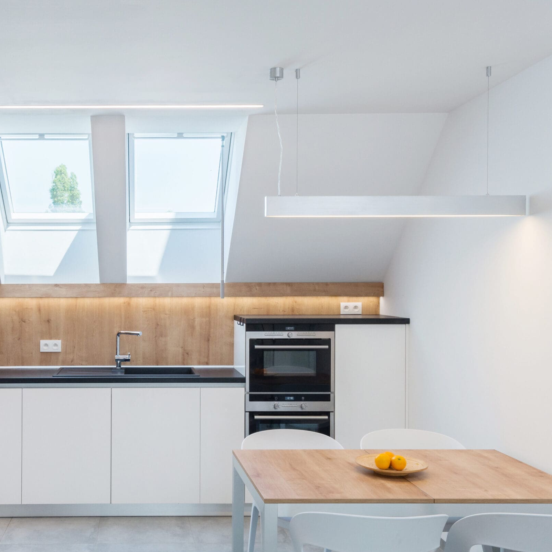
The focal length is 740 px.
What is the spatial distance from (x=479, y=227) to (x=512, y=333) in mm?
690

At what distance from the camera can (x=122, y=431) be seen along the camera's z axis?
16.0 ft

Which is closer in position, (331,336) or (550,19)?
(550,19)

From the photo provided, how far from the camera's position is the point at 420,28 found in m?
3.08

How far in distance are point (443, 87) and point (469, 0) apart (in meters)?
1.27

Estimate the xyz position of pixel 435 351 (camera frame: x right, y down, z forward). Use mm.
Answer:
(1017, 482, 4702)

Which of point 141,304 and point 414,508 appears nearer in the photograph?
point 414,508

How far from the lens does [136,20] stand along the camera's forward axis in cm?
297

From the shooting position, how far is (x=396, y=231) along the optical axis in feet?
17.8

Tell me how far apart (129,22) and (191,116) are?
158 cm

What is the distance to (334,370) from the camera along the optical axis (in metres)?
5.18

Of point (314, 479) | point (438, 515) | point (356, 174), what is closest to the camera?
point (438, 515)

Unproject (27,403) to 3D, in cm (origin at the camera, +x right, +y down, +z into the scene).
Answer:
(-163, 84, 484)

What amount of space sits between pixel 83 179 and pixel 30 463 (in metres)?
2.03

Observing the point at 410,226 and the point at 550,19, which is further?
the point at 410,226

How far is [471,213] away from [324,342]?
2.07 m

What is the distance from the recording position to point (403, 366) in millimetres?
5247

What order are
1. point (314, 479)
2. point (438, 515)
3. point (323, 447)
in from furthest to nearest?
point (323, 447), point (314, 479), point (438, 515)

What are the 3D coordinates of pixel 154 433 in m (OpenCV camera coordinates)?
(-0.81, 1.05, 4.89)

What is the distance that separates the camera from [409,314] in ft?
17.2

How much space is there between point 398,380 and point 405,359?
161 mm

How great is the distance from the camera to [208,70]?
3.63m

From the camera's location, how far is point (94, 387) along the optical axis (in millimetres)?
4874
